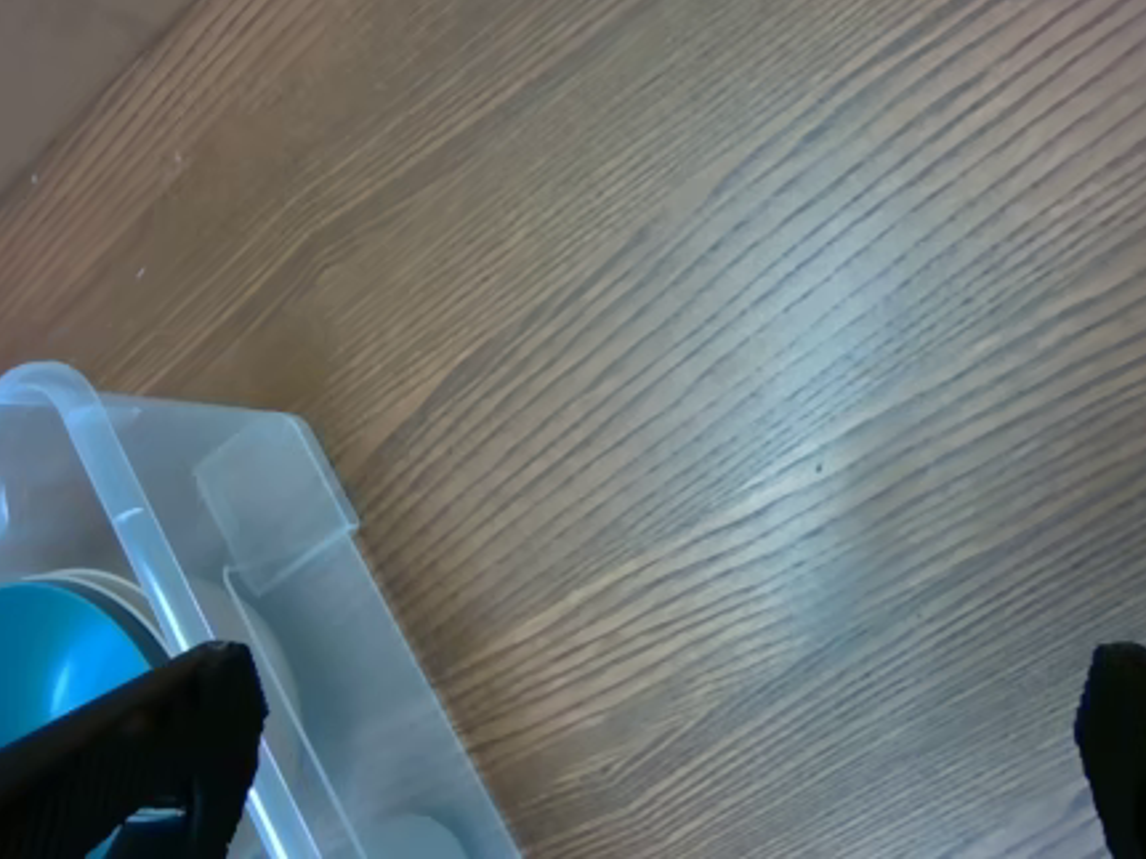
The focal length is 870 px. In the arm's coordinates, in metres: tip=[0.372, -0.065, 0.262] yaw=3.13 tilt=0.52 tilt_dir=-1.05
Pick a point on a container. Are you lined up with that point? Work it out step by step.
Container: at (365, 753)
Where the gripper would land: (845, 470)
Error right in the picture ≈ -0.230 m
Error up in the picture ≈ -0.148 m
Picture right, in the arm's axes = (cos(yaw), sin(yaw)) = (cos(3.13), sin(3.13)) = (-1.000, 0.012)
Picture up, in the arm's axes = (-sin(yaw), cos(yaw)) = (-0.012, -1.000)
Move = error right × picture right + error up × picture up = -0.230 × (-1.000, 0.012) + (-0.148) × (-0.012, -1.000) = (0.232, 0.145) m
Target = tip + move = (0.372, -0.065) + (0.232, 0.145) = (0.604, 0.080) m
Length of the move = √(0.232² + 0.145²) = 0.274 m
Lined up (within 0.02 m)? 0.274 ≥ 0.02, so no
